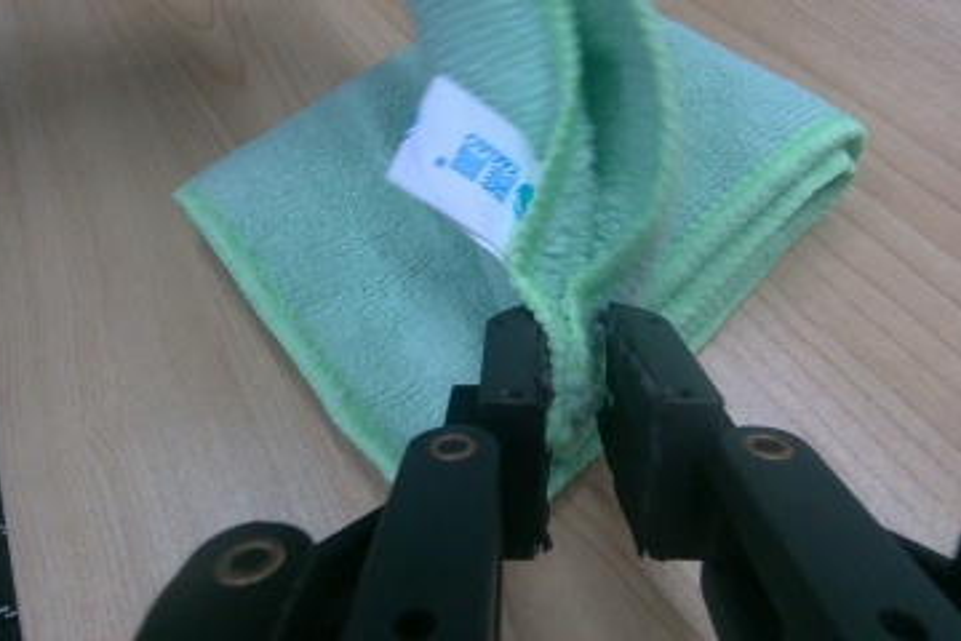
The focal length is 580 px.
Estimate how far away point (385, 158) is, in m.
0.148
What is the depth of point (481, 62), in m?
0.093
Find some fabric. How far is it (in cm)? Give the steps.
Position in the image: (698, 156)
Opposite edges: (312, 384), (726, 51)
Apparent span = √((726 - 312)² + (384 - 51)²) = 531 px
True span ≈ 12.3 cm
Distance = focal length × true span / apparent span = 580 × 12.3 / 531 = 13.4 cm
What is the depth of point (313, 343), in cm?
13.1
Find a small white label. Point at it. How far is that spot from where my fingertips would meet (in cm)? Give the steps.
Where the fingertips would meet: pixel (568, 353), depth ≈ 11.2 cm
Small white label: pixel (465, 166), depth ≈ 9.5 cm
Ahead = object depth - fingertip depth = 9.5 - 11.2 = -1.7 cm
Right of the fingertips ≈ -1.8 cm
Down from the fingertips ≈ -3.2 cm
Straight-line distance = √(ahead² + right² + down²) = √((-1.7)² + (-1.8)² + (-3.2)²) = 4.0 cm
